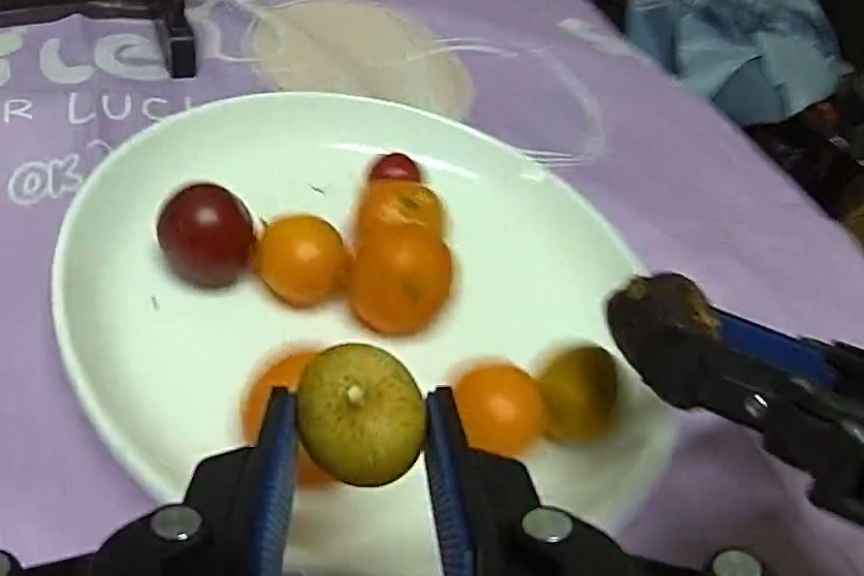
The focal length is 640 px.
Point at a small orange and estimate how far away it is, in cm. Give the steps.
Pixel: (401, 279)
Endpoints: (401, 225), (401, 334)
Span in pixels = 334 - 225 = 109 px
True span ~ 4.2 cm
Distance = focal length * true span / span in pixels = 640 * 4.2 / 109 = 24.7 cm
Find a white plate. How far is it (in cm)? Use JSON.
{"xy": [160, 358], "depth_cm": 22.4}
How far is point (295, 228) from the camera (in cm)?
24.6
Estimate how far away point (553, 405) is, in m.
0.216
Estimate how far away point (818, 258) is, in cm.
37.8
